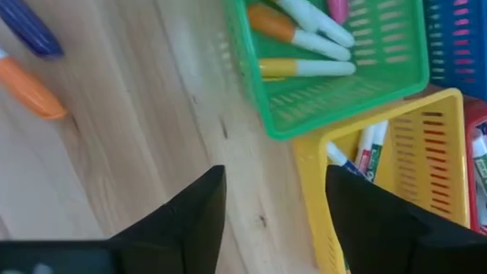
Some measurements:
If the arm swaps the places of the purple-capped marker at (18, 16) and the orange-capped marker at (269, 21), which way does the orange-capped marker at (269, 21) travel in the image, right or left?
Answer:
left
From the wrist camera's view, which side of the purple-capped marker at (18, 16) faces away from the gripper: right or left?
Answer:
left
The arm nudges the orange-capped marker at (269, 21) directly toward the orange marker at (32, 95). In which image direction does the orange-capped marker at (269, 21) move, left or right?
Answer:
left
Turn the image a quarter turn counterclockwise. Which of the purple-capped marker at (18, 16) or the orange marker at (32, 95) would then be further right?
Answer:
the orange marker
